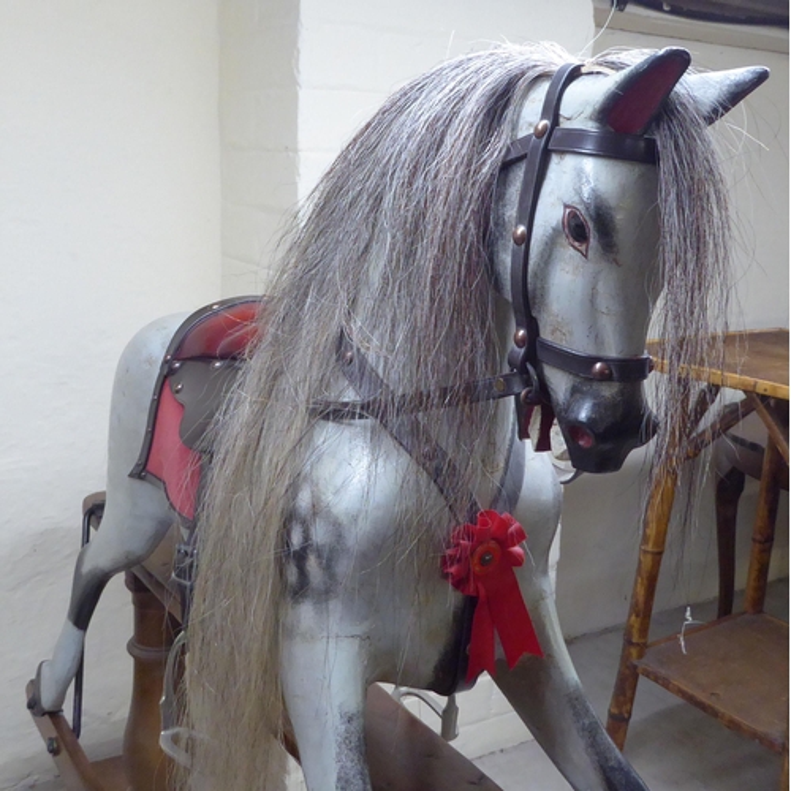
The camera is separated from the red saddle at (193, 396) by 1.4 metres.
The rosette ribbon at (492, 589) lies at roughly 1.2 metres from the camera.
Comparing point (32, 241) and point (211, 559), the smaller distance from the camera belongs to point (211, 559).
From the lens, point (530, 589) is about 1.3 metres away.
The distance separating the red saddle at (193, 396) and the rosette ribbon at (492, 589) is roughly 0.4 metres.
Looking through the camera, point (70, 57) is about 1.9 metres away.
